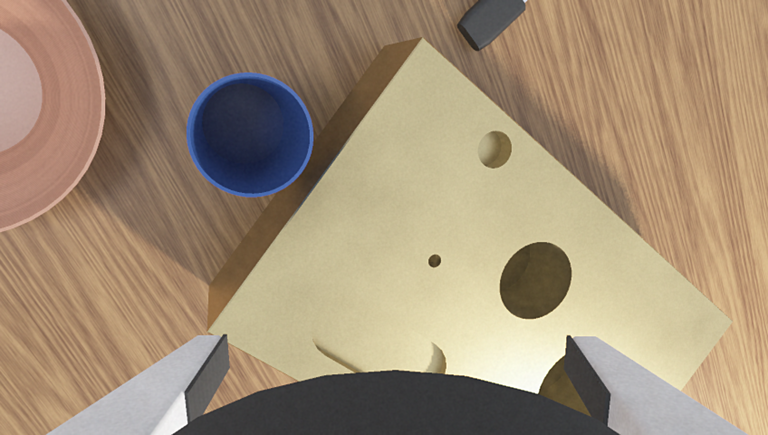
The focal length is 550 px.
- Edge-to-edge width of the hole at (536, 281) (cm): 3.5
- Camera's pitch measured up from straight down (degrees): 21
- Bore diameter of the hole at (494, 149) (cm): 1.5
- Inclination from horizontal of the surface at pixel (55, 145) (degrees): 43
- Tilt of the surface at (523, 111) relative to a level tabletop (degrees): 0
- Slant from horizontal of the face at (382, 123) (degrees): 0
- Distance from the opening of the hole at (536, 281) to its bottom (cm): 3.4
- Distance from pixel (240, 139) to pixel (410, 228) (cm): 8.3
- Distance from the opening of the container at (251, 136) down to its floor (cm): 5.8
